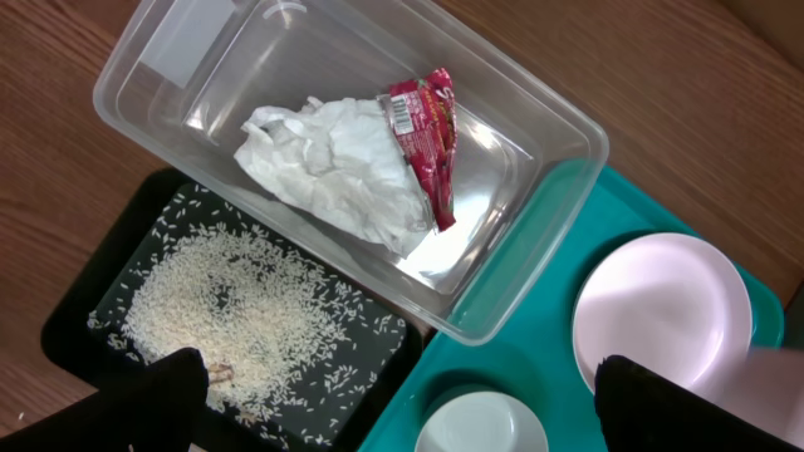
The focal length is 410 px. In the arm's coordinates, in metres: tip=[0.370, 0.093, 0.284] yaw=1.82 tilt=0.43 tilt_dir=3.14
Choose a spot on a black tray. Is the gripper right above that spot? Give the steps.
Black tray: at (77, 349)
Where the gripper would land: (366, 252)
Offset right in the image ≈ -0.253 m
Offset up in the image ≈ -0.087 m
Image right, in the arm's axes = (cos(yaw), sin(yaw)) = (cos(1.82), sin(1.82)) = (-0.247, 0.969)
Image up, in the arm's axes = (-sin(yaw), cos(yaw)) = (-0.969, -0.247)
Move = offset right * image right + offset up * image up = -0.253 * (-0.247, 0.969) + (-0.087) * (-0.969, -0.247) = (0.147, -0.224) m
New position = tip + move = (0.370, 0.093) + (0.147, -0.224) = (0.517, -0.131) m
Distance to move = sqrt(0.147^2 + (-0.224)^2) = 0.268 m
Lined up (within 0.02 m)? 0.268 >= 0.02, so no
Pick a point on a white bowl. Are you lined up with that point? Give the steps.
White bowl: at (484, 422)
Where the gripper would land: (366, 252)
Offset right in the image ≈ 0.116 m
Offset up in the image ≈ -0.166 m
Image right, in the arm's axes = (cos(yaw), sin(yaw)) = (cos(1.82), sin(1.82)) = (-0.247, 0.969)
Image up, in the arm's axes = (-sin(yaw), cos(yaw)) = (-0.969, -0.247)
Move = offset right * image right + offset up * image up = 0.116 * (-0.247, 0.969) + (-0.166) * (-0.969, -0.247) = (0.132, 0.153) m
New position = tip + move = (0.370, 0.093) + (0.132, 0.153) = (0.502, 0.246) m
Distance to move = sqrt(0.132^2 + 0.153^2) = 0.202 m
Lined up (within 0.02 m)? 0.202 >= 0.02, so no
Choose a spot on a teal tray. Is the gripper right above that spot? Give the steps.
Teal tray: at (523, 364)
Where the gripper would land: (366, 252)
Offset right in the image ≈ 0.155 m
Offset up in the image ≈ -0.111 m
Image right, in the arm's axes = (cos(yaw), sin(yaw)) = (cos(1.82), sin(1.82)) = (-0.247, 0.969)
Image up, in the arm's axes = (-sin(yaw), cos(yaw)) = (-0.969, -0.247)
Move = offset right * image right + offset up * image up = 0.155 * (-0.247, 0.969) + (-0.111) * (-0.969, -0.247) = (0.069, 0.178) m
New position = tip + move = (0.370, 0.093) + (0.069, 0.178) = (0.439, 0.271) m
Distance to move = sqrt(0.069^2 + 0.178^2) = 0.191 m
Lined up (within 0.02 m)? 0.191 >= 0.02, so no
